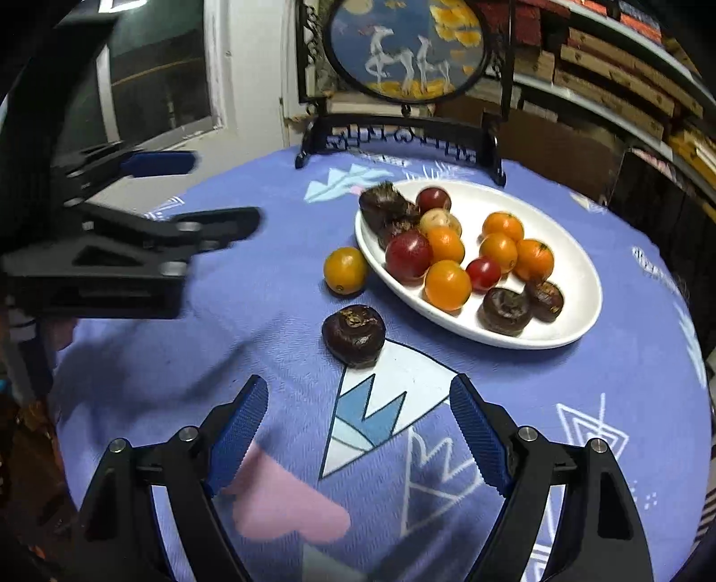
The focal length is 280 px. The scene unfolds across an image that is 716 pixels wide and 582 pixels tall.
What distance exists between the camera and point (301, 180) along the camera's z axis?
40.4cm

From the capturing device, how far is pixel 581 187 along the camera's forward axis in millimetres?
772

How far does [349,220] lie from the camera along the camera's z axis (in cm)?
30.7

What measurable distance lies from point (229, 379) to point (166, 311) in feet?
0.342

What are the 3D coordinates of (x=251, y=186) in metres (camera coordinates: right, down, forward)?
(-0.175, -0.191, 0.391)

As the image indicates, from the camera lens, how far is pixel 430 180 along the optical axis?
1.035 ft

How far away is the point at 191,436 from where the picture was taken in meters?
0.069

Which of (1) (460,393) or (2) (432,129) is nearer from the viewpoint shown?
(1) (460,393)

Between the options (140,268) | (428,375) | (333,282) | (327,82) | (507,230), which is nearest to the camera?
(140,268)

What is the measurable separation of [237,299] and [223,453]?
16.9 cm

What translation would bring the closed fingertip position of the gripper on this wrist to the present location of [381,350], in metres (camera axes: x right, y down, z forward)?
(0.014, -0.005, 0.060)

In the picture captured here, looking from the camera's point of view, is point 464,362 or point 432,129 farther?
point 432,129

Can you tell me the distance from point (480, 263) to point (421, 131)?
0.382 meters

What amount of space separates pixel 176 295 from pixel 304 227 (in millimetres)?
238

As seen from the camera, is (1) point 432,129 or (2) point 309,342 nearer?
(2) point 309,342

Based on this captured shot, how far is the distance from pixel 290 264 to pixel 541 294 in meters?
0.225

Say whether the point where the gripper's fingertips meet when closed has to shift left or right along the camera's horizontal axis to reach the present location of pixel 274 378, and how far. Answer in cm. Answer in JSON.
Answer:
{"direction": "left", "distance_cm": 5.7}

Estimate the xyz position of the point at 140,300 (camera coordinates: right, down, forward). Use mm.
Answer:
(-75, -1, 73)

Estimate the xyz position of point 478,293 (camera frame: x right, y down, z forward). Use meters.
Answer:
(0.100, -0.009, 0.217)

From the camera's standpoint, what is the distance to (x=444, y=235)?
0.719 feet

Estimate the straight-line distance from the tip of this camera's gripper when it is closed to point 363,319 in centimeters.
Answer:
5.9

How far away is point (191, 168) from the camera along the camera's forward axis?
15.7 cm

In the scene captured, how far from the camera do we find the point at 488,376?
173mm

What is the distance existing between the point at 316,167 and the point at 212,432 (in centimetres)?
46.4

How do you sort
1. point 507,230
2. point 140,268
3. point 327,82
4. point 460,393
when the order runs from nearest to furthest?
point 140,268, point 460,393, point 507,230, point 327,82

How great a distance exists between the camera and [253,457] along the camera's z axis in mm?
133

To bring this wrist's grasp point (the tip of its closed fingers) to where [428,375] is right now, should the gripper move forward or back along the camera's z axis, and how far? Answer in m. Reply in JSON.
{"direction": "forward", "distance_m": 0.046}
